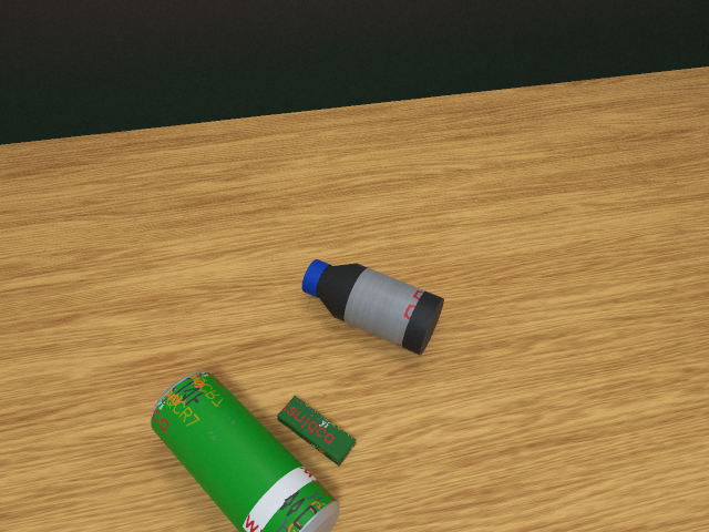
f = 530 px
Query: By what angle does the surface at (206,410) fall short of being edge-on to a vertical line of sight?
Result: about 83°
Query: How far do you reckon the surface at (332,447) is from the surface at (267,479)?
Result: about 6.7 cm
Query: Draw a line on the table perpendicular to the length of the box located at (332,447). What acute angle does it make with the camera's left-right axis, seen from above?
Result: about 55°
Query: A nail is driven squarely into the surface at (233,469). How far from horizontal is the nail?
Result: about 72°
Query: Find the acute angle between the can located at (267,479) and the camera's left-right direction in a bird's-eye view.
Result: about 43°
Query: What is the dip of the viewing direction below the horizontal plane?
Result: about 50°
